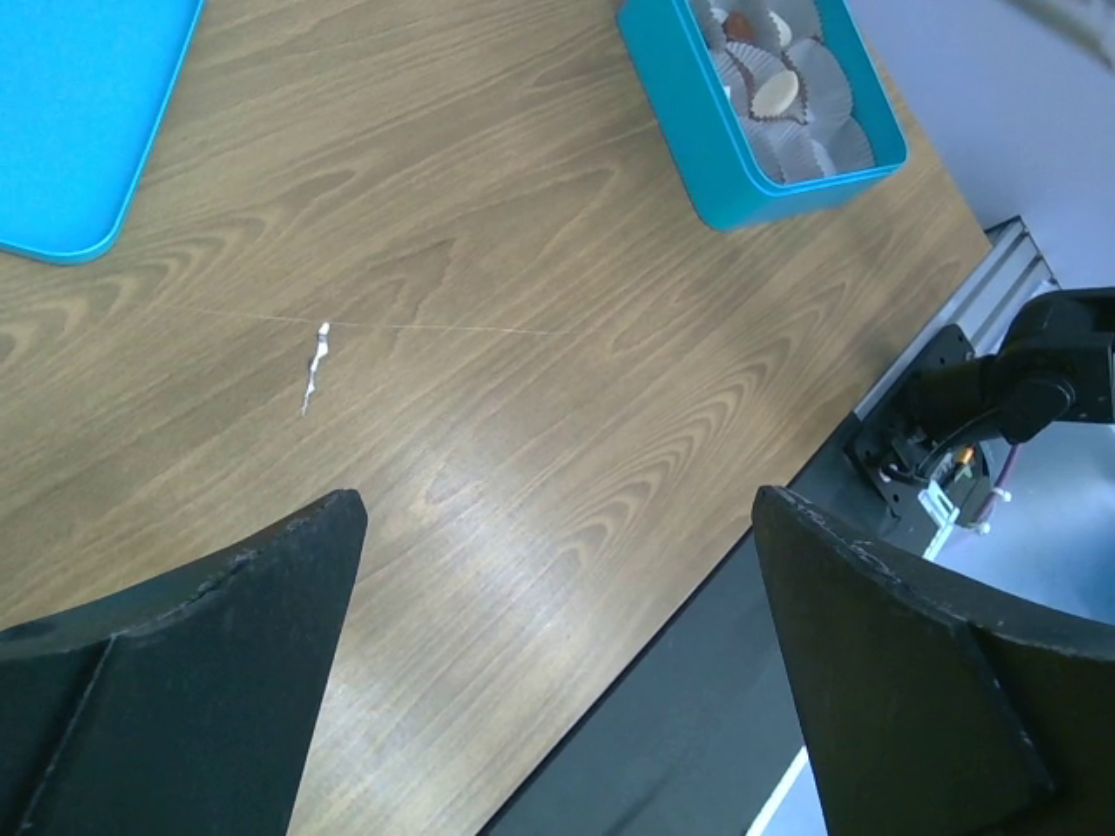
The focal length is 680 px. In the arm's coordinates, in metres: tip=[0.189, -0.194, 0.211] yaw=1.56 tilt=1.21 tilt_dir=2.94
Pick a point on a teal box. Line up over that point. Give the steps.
Teal box: at (734, 195)
Going straight down, the gripper lands at: (367, 566)
Error right in the image ≈ 0.212 m
Error up in the image ≈ 0.242 m
Image right, in the arm's axes = (cos(yaw), sin(yaw)) = (cos(1.56), sin(1.56)) = (0.011, 1.000)
Image up, in the arm's axes = (-sin(yaw), cos(yaw)) = (-1.000, 0.011)
Move = error right * image right + error up * image up = 0.212 * (0.011, 1.000) + 0.242 * (-1.000, 0.011) = (-0.240, 0.215) m
Goal = tip + move = (0.189, -0.194) + (-0.240, 0.215) = (-0.051, 0.021) m
Length of the move = sqrt((-0.240)^2 + 0.215^2) = 0.322 m
Lined up to begin with (within 0.02 m)? 0.322 >= 0.02, so no
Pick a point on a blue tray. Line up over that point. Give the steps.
Blue tray: at (87, 65)
Going straight down, the gripper lands at: (367, 566)
Error right in the image ≈ -0.144 m
Error up in the image ≈ 0.221 m
Image right, in the arm's axes = (cos(yaw), sin(yaw)) = (cos(1.56), sin(1.56)) = (0.011, 1.000)
Image up, in the arm's axes = (-sin(yaw), cos(yaw)) = (-1.000, 0.011)
Move = error right * image right + error up * image up = -0.144 * (0.011, 1.000) + 0.221 * (-1.000, 0.011) = (-0.223, -0.142) m
Goal = tip + move = (0.189, -0.194) + (-0.223, -0.142) = (-0.034, -0.336) m
Length of the move = sqrt((-0.223)^2 + (-0.142)^2) = 0.264 m
Lined up to begin with (within 0.02 m)? 0.264 >= 0.02, so no
